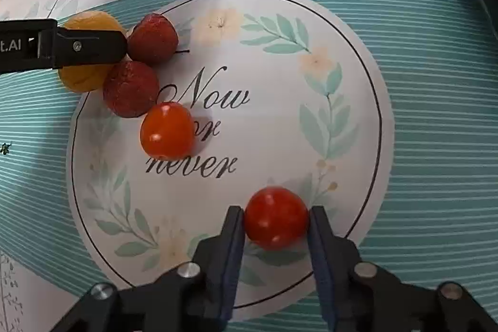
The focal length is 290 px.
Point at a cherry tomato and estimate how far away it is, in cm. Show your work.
Position in the image: (275, 216)
Edges: (244, 218), (308, 218)
Apparent span = 308 − 244 = 64 px
Actual span ≈ 2.6 cm
Depth = focal length × actual span / apparent span = 290 × 2.6 / 64 = 11.8 cm
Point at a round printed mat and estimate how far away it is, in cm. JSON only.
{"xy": [350, 39], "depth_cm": 15.3}
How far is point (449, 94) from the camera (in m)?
0.14
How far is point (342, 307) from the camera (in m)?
0.07
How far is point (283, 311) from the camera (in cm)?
11.7
